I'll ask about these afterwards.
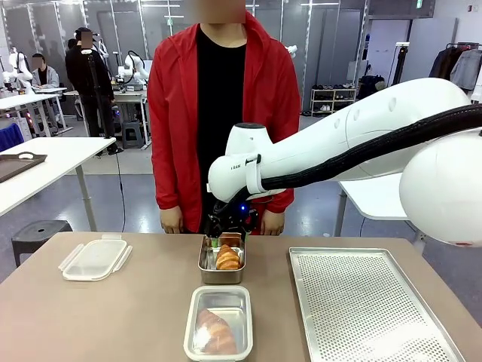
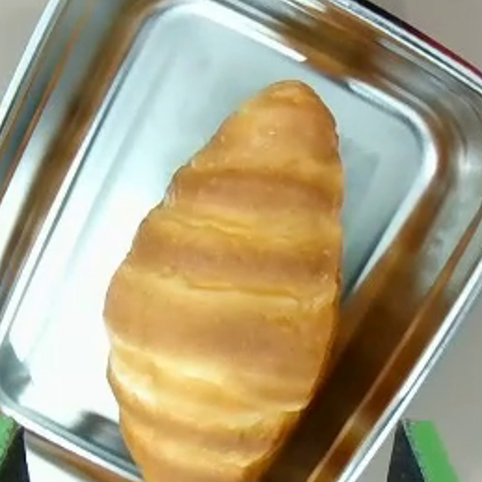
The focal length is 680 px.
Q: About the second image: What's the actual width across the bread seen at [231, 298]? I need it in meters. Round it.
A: Roughly 0.07 meters.
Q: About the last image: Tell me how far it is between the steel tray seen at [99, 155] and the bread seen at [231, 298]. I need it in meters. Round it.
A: Roughly 0.07 meters.
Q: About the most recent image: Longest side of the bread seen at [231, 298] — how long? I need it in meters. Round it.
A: Roughly 0.12 meters.
